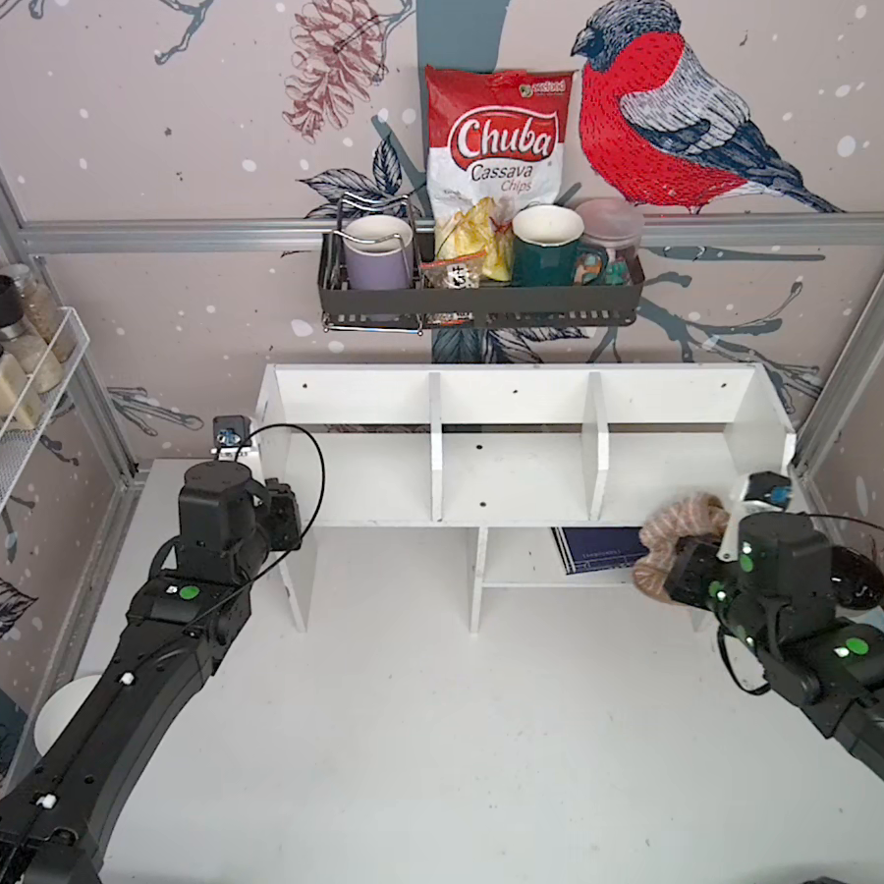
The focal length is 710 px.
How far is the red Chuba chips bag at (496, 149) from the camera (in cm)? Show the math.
Actual size ≈ 16.7 cm
Opposite edges: (427, 149), (566, 149)
Size in the image = 566 − 427 = 139 px
Distance from the camera = focal length × actual size / size in the image = 710 × 16.7 / 139 = 85.3 cm
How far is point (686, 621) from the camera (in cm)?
103.1
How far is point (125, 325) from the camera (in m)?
1.078
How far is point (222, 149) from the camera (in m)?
0.899
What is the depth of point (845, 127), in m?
0.868
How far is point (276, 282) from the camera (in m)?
1.033
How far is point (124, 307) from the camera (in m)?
1.053
